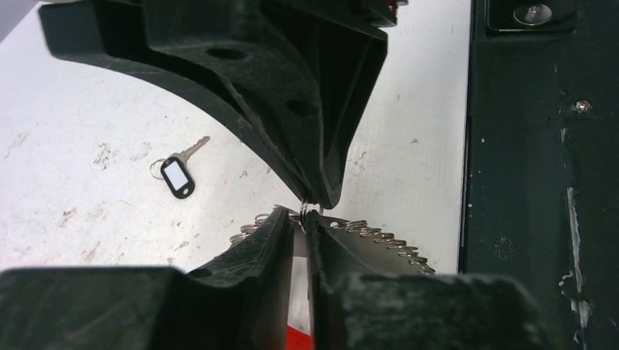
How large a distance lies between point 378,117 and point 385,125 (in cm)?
1.1

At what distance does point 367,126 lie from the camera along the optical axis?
27.8 centimetres

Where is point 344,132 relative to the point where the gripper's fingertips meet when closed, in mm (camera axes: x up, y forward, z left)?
(37, -15, -21)

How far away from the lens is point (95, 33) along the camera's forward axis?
0.061m

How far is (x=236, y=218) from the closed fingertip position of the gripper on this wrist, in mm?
128

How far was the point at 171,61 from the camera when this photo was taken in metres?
0.074

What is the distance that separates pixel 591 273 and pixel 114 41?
26.1cm

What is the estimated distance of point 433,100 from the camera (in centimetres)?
27.6

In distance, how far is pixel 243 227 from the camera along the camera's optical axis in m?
0.247

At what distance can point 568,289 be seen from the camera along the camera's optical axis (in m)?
0.190

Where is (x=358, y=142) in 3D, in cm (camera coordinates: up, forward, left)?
(3.1, 27.3, -4.4)

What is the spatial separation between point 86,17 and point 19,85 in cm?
53.6

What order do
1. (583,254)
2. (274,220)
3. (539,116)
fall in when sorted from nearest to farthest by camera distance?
(274,220) < (583,254) < (539,116)

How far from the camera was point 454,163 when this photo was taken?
245mm

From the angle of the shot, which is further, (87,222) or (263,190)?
(87,222)

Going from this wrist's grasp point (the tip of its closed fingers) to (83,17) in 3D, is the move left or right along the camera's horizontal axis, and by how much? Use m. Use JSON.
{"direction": "left", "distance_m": 0.039}

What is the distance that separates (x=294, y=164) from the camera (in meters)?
0.121

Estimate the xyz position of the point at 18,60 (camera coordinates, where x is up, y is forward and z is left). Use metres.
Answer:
(0.180, 0.474, 0.438)

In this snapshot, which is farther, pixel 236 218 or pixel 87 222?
pixel 87 222

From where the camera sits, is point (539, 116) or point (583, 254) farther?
point (539, 116)

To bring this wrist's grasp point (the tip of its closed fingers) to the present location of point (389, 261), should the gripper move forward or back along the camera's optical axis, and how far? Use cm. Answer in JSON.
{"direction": "forward", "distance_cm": 2.1}

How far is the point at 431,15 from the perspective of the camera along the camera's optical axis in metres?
0.325

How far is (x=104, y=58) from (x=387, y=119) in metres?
0.241

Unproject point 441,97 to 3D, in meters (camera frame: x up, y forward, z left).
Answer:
(0.072, 0.276, -0.118)

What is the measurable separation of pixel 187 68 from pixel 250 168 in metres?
0.209

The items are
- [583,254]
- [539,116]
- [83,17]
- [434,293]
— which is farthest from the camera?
[539,116]

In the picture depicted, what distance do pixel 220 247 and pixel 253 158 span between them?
0.277ft
